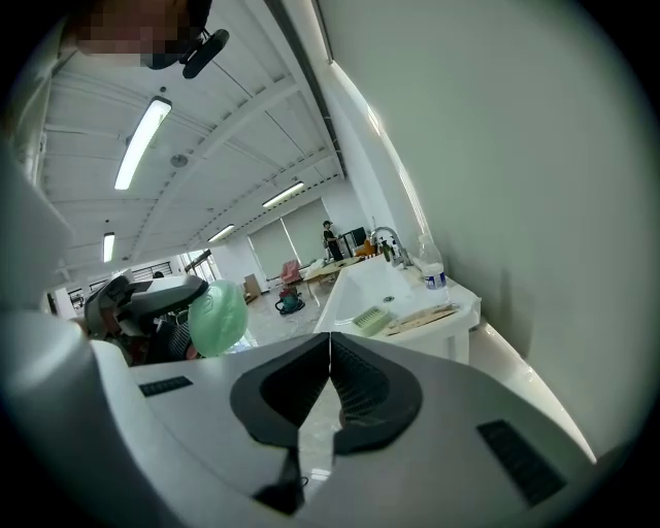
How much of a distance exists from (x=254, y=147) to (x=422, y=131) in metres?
2.595

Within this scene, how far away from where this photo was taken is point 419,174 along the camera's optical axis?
0.753m

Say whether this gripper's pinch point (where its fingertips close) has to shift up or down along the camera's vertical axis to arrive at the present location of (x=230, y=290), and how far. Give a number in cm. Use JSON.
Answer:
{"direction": "up", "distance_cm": 2.6}

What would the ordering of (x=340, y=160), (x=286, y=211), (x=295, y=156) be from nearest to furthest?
(x=295, y=156) → (x=340, y=160) → (x=286, y=211)

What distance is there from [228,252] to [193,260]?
5.191ft

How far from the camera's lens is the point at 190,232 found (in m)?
3.741

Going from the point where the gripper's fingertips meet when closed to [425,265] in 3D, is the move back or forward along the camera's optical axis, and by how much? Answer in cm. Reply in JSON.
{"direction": "forward", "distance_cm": 30.7}

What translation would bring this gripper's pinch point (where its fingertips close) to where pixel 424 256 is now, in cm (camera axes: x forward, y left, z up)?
(30.4, -27.7, 6.8)

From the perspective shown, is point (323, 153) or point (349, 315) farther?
point (323, 153)

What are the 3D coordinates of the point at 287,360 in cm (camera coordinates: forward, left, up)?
(6.9, 2.2, -4.9)

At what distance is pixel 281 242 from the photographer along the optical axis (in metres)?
5.164

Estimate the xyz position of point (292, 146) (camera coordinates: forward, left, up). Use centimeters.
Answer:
(247.9, 71.0, 212.9)

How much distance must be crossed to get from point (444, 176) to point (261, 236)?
17.740 ft

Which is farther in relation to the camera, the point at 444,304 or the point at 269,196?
the point at 269,196

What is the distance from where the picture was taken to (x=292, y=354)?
0.246 ft

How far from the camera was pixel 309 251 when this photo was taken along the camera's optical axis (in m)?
5.287

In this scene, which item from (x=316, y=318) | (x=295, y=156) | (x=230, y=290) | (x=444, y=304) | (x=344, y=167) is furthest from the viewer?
(x=344, y=167)

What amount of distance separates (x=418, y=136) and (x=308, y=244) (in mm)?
4819

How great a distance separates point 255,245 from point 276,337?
3752 mm

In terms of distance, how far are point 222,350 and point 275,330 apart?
289.5 centimetres

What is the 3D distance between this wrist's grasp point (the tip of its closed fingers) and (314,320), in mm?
2562

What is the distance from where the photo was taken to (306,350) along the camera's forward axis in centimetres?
8.1

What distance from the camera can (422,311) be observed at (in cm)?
40.7

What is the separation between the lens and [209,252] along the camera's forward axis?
16.037 ft

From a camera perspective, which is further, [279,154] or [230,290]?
[279,154]

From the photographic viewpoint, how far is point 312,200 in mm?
4951

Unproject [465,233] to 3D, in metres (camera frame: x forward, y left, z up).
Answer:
(0.557, -0.595, 0.123)
